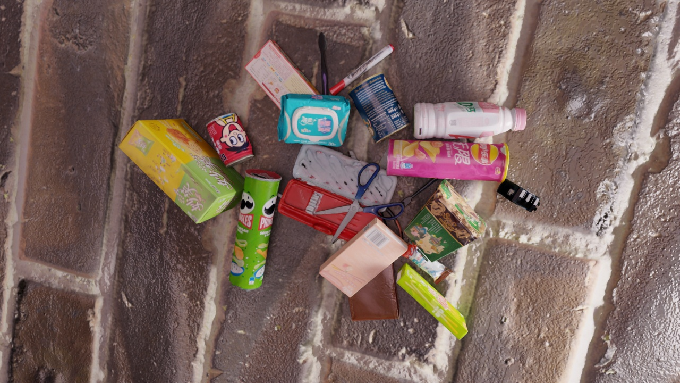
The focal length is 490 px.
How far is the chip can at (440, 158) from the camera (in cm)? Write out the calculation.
Opposite edges: (387, 157), (509, 163)
True size across the line of sight ≈ 22.2 cm
Apparent size = sqrt((509 - 387)^2 + (163 - 157)^2) = 122 px
Distance = focal length * true size / apparent size = 490 * 22.2 / 122 = 89.2 cm
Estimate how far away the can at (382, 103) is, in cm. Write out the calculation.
Opposite edges: (363, 80), (392, 134)
True size across the line of sight ≈ 11.3 cm
Apparent size = sqrt((392 - 363)^2 + (134 - 80)^2) = 61 px
Distance = focal length * true size / apparent size = 490 * 11.3 / 61 = 90.8 cm
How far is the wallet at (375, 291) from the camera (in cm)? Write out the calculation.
Opposite edges: (391, 263), (391, 319)
True size across the line of sight ≈ 11.1 cm
Apparent size = 319 - 263 = 56 px
Distance = focal length * true size / apparent size = 490 * 11.1 / 56 = 97.1 cm
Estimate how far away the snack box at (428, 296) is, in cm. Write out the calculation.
Opposite edges: (399, 270), (467, 332)
True size across the line of sight ≈ 17.5 cm
Apparent size = sqrt((467 - 399)^2 + (332 - 270)^2) = 92 px
Distance = focal length * true size / apparent size = 490 * 17.5 / 92 = 93.2 cm
